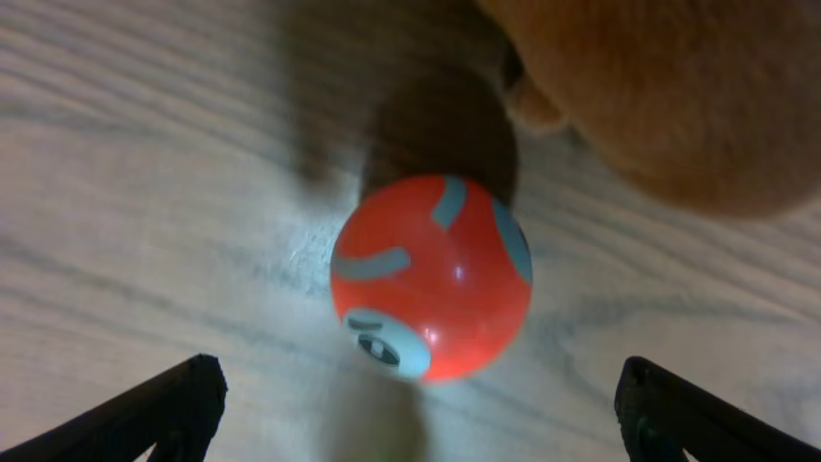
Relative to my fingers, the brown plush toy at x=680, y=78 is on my right.
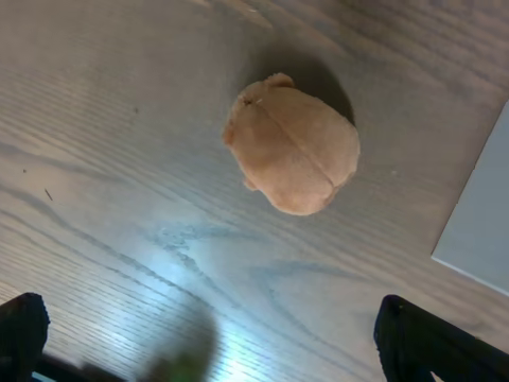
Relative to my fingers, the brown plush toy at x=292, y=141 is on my right.
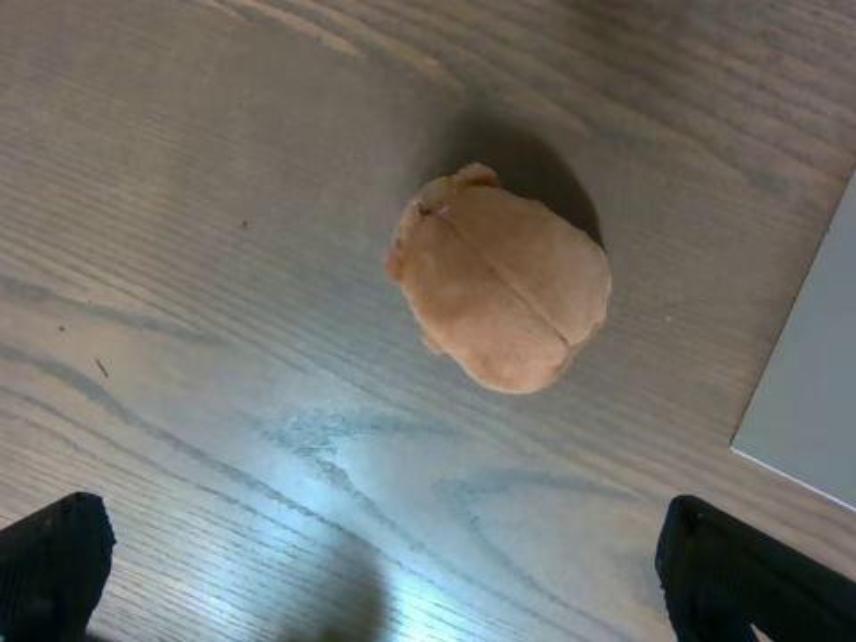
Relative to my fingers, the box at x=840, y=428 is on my right.
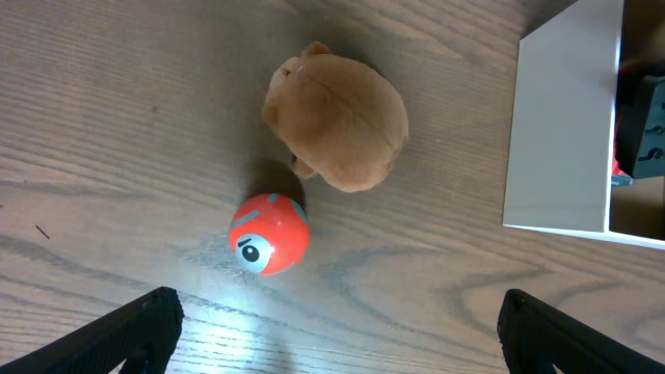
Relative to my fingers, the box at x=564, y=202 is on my right.
